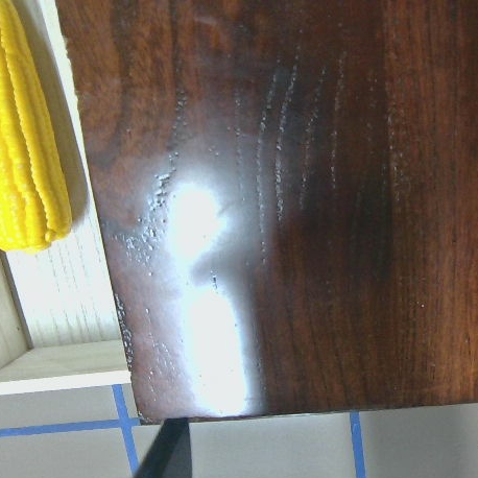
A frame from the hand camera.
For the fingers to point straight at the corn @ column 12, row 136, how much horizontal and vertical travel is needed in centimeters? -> Jog 18 centimetres to the left and 11 centimetres up.
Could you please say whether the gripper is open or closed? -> Can't tell from this photo.
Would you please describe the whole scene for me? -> A glossy dark brown wooden surface fills most of the view, with bright light reflecting off it. To its left is a pale wooden compartment holding a yellow ear of corn. Below is a light surface marked with blue lines, and a dark object pokes in at the bottom edge.
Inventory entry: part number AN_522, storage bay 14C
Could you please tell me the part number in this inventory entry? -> AN_522
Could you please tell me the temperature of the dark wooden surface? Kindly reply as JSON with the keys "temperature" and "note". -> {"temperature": null, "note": "The temperature can't be determined from a photo."}
